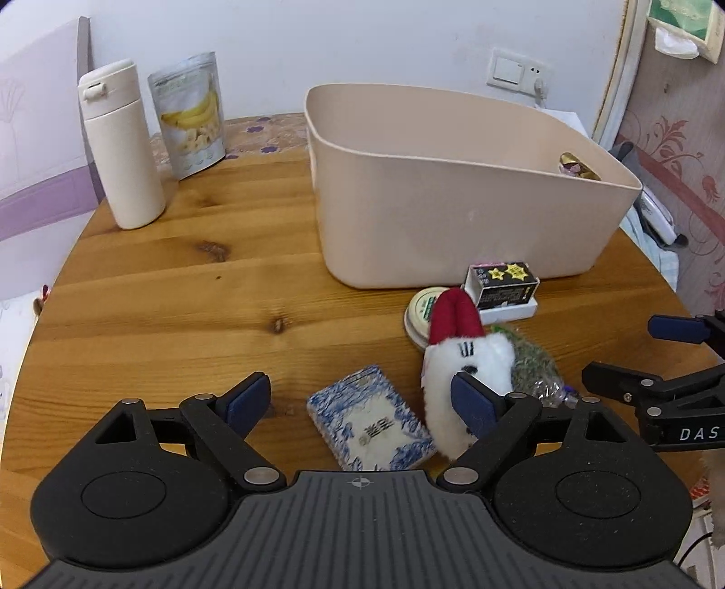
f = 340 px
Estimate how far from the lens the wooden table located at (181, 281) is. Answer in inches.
9.9 in.

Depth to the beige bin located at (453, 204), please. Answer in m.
0.187 m.

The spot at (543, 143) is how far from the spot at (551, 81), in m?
0.442 m.

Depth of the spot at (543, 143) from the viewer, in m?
0.336 m.

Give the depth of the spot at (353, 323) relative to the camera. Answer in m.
0.236 m.

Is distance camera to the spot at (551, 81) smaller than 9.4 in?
No.

